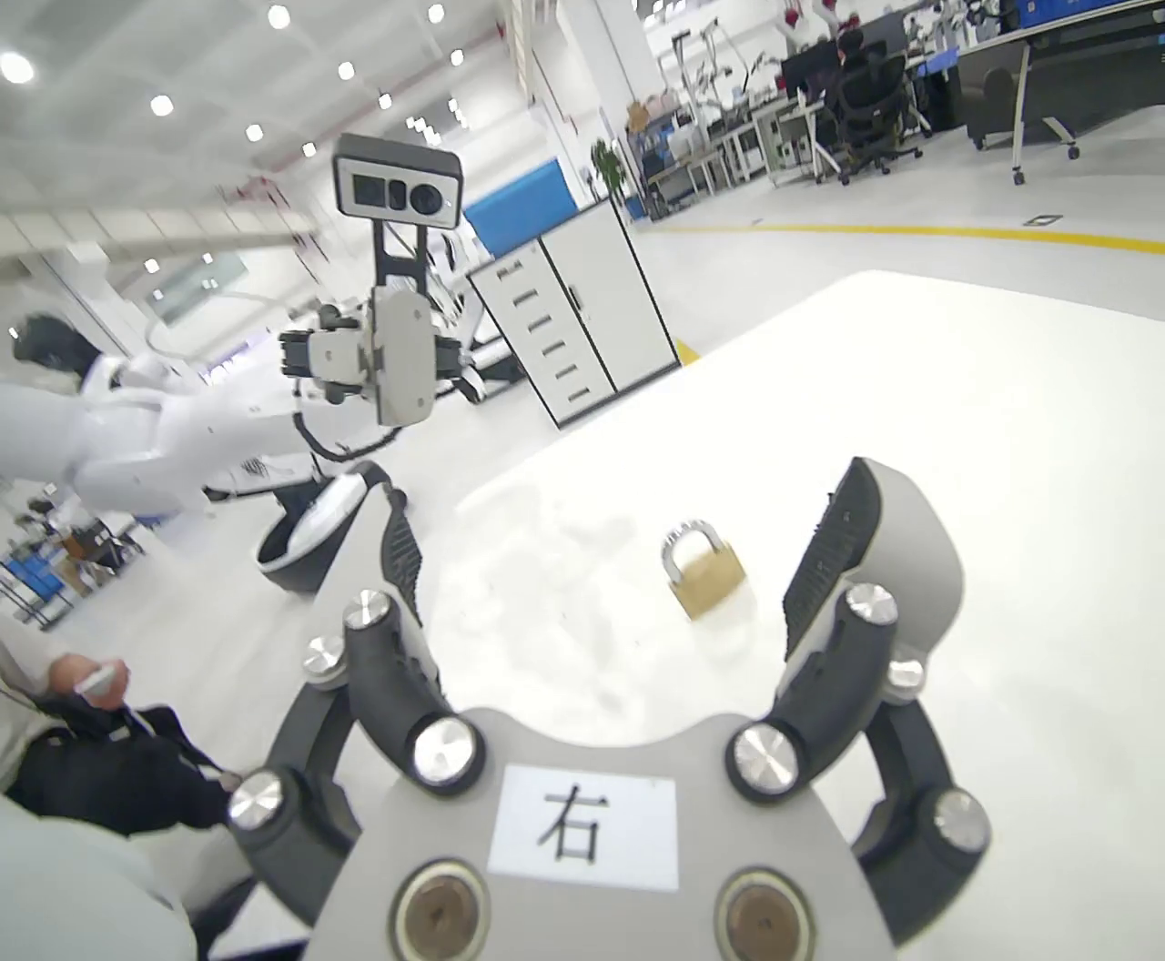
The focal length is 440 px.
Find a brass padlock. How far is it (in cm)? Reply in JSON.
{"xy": [704, 573], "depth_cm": 25.7}
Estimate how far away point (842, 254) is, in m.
2.668
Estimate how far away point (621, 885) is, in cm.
4.6
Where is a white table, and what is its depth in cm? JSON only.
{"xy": [955, 381], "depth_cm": 31.2}
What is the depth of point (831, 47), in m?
3.678
